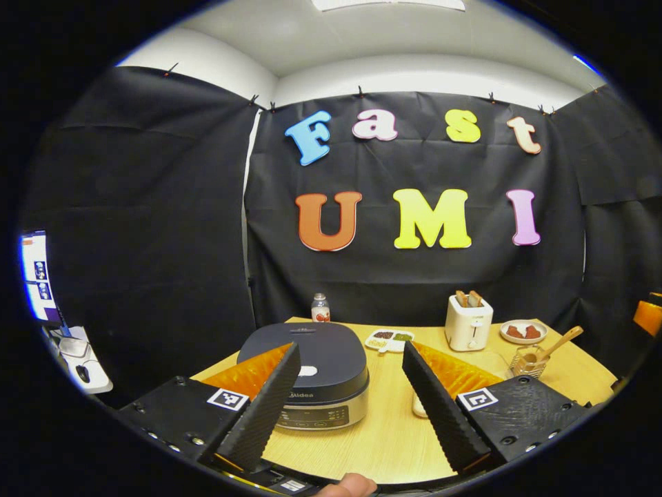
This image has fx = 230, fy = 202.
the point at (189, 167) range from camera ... 78.7 centimetres
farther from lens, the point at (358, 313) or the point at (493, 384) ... The point at (358, 313)
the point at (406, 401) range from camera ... 34.1 centimetres
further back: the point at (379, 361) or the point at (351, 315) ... The point at (351, 315)
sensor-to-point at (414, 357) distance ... 11.6 centimetres
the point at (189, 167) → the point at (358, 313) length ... 107.6 centimetres
